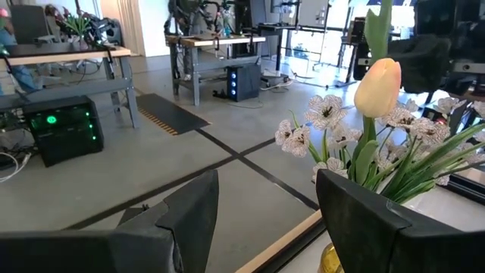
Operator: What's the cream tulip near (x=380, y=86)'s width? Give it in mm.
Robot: Roughly 31 mm.
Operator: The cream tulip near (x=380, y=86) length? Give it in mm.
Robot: 47 mm, roughly.
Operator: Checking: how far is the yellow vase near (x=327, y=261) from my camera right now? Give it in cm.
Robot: It's roughly 36 cm from the lens.
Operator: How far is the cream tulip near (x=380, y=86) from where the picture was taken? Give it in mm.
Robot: Looks like 192 mm.
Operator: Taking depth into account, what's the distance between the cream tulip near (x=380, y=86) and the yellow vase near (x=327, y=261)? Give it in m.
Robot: About 0.28 m, straight-line.
